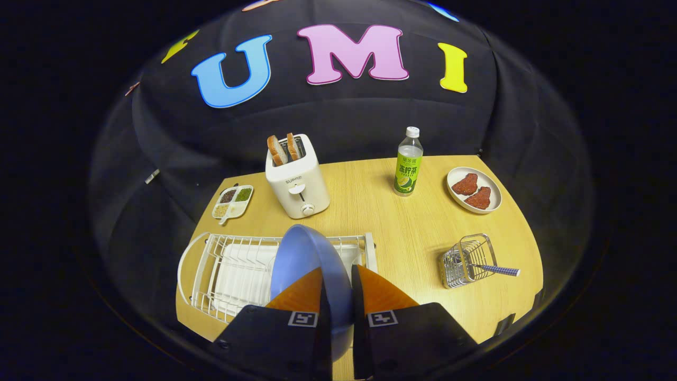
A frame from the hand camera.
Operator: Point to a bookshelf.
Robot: The camera can't see the bookshelf from here.
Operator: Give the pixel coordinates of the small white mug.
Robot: I don't see a small white mug.
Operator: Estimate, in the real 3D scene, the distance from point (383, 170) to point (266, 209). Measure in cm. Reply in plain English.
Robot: Somewhere around 40.6 centimeters.
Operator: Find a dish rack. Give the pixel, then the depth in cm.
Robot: (211, 264), 34.3 centimeters
